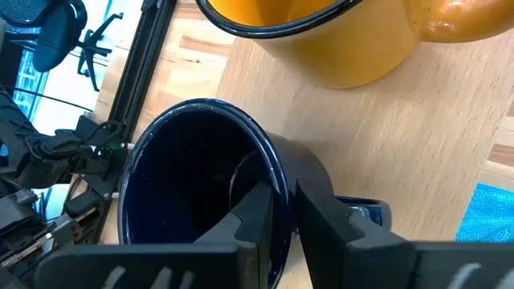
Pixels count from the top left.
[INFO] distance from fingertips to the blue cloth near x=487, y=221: 23.0 cm
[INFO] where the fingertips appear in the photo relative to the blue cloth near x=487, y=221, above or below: above
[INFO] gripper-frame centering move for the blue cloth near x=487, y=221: right 19.0 cm; down 8.8 cm
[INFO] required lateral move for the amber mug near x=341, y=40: right
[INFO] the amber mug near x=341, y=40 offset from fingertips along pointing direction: 2.2 cm
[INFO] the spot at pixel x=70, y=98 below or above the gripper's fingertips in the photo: above
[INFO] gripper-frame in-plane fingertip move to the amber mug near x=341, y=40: right 2.3 cm; up 5.8 cm
